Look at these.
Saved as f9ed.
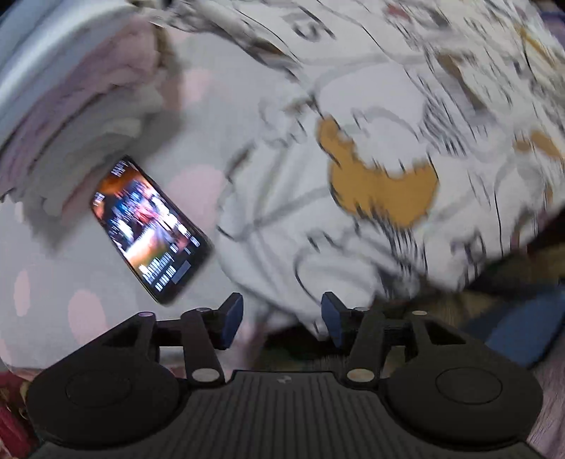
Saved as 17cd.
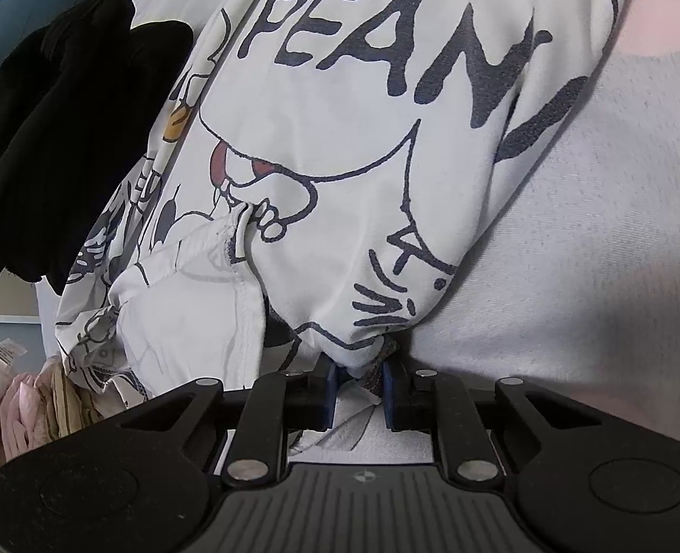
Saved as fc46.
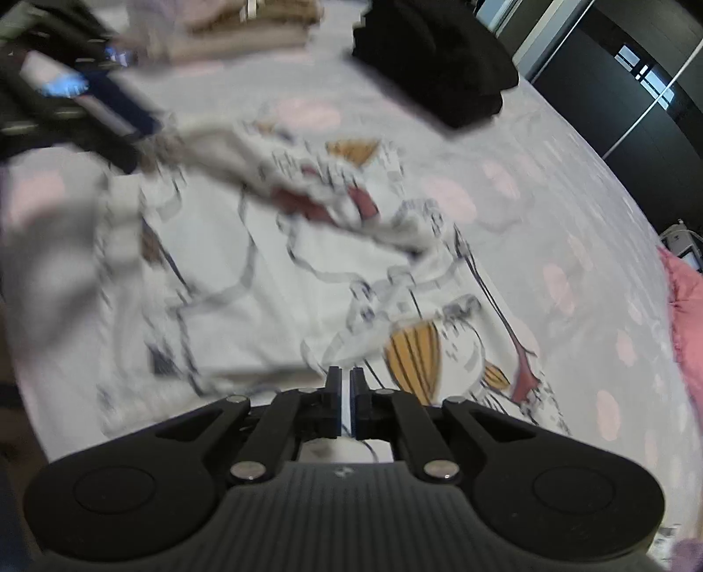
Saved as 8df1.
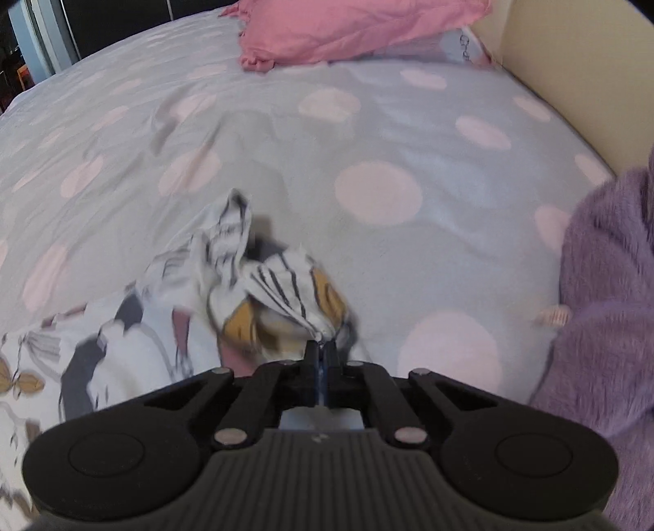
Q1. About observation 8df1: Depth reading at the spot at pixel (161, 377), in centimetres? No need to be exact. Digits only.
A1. 17

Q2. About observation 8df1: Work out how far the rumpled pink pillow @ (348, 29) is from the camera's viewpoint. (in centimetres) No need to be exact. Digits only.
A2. 36

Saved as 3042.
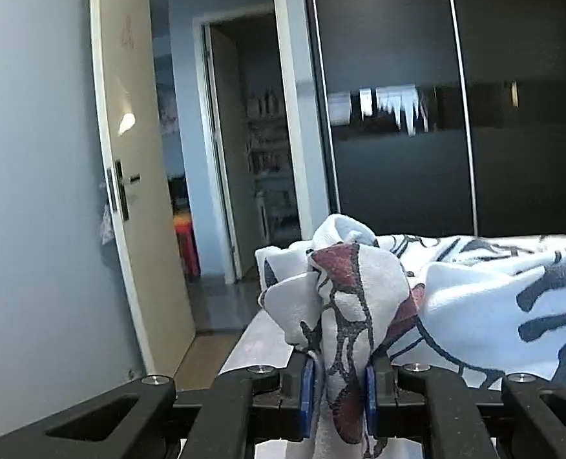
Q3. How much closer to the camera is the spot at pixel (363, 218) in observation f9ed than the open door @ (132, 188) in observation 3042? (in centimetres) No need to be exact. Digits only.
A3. 194

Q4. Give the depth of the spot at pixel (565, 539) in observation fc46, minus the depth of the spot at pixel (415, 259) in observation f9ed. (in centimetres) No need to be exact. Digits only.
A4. -19

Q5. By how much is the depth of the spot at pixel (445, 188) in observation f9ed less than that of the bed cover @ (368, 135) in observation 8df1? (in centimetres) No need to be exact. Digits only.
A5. 7

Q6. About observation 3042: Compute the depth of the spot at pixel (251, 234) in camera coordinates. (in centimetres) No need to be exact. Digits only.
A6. 427

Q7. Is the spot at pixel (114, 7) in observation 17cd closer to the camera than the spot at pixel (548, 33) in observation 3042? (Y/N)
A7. Y

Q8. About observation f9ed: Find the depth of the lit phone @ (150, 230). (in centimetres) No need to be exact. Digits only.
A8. 25

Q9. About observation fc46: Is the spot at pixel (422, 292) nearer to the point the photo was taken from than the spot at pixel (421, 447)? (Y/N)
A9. N

